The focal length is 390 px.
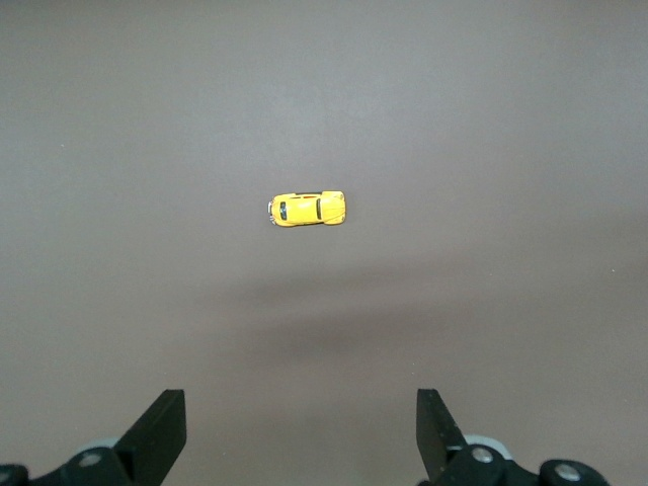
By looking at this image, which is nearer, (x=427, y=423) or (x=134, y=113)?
(x=427, y=423)

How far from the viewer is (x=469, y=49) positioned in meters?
0.546

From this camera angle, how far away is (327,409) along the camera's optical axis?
24.86 inches

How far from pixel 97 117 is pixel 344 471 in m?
0.668

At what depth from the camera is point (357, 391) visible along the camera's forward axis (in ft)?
2.057

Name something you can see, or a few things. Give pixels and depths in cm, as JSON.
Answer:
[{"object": "yellow beetle car", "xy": [306, 210], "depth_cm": 55.4}]

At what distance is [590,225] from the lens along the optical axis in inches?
23.23

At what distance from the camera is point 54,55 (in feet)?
1.763

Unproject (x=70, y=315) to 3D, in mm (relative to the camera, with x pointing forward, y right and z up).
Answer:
(599, -395, -105)

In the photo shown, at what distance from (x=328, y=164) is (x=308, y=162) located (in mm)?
29

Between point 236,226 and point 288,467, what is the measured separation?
0.407 meters

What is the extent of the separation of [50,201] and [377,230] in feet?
1.584

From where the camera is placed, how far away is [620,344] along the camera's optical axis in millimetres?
622

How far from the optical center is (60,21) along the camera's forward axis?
0.531m

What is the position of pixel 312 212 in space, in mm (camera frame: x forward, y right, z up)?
(555, -21, 50)

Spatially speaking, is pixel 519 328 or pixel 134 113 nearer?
pixel 134 113

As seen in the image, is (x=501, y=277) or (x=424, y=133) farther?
(x=501, y=277)

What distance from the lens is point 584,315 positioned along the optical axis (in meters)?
0.613
